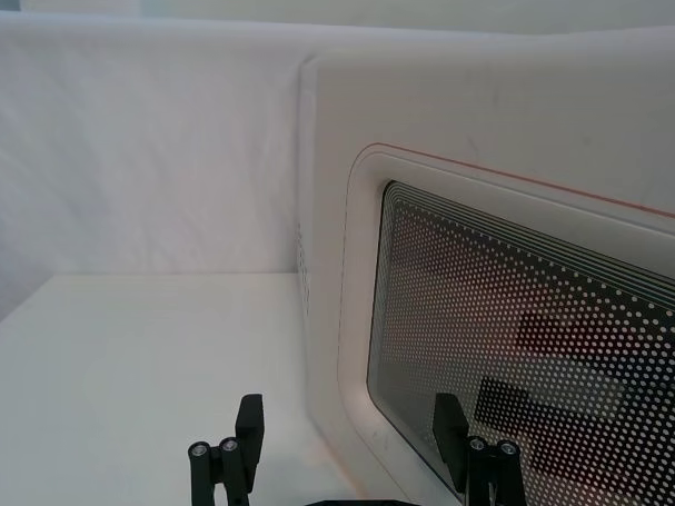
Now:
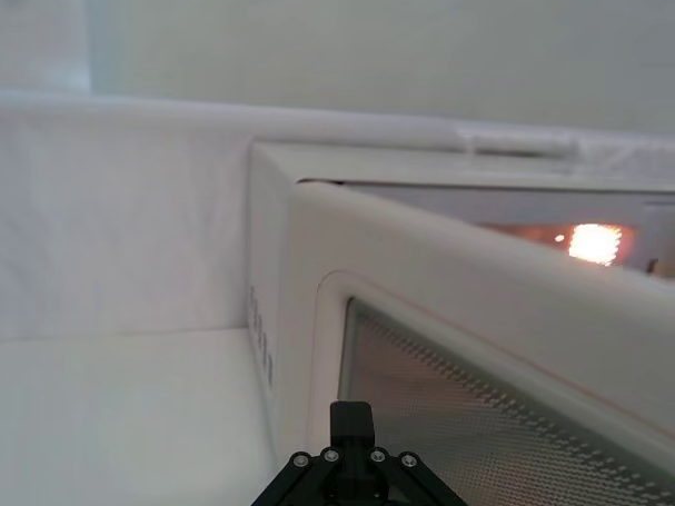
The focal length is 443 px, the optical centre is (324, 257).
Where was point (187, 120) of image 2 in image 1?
[234, 40]
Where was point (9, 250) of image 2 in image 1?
[62, 180]
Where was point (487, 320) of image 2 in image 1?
[572, 156]
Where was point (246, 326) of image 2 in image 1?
[295, 270]
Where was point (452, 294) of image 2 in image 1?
[518, 130]
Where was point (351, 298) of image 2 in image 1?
[389, 184]
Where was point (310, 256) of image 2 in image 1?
[342, 137]
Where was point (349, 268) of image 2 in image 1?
[385, 139]
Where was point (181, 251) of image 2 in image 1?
[229, 187]
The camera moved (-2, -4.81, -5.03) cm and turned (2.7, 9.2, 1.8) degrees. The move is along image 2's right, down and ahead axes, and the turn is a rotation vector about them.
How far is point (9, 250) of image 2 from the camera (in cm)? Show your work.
In image 1: (62, 180)
Lens distortion: small
Corrected for the turn = (62, 180) rotated by (-2.7, -9.2, -1.8) degrees = (-45, 204)
Parallax in x = -45 − 9 = -54 px
Pixels from centre = -45 − 324 = -369 px
Depth = (focal length × move right − pixels from centre × move ahead) / parallax = (443 × (-2) − (-369) × (-5.03)) / (-54) = (-886 − 1856.07) / (-54) = -2742.07 / (-54) = 50.8 cm
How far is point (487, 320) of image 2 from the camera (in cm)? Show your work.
In image 1: (572, 156)
Lens distortion: small
Corrected for the turn = (572, 156) rotated by (-2.7, -9.2, -1.8) degrees = (481, 178)
Parallax in y = 178 − 320 = -142 px
Pixels from centre = 178 − 257 = -79 px
Depth = (focal length × move down − pixels from centre × move ahead) / parallax = (443 × (-4.81) − (-79) × (-5.03)) / (-142) = (-2130.83 − 397.37) / (-142) = -2528.2 / (-142) = 17.8 cm
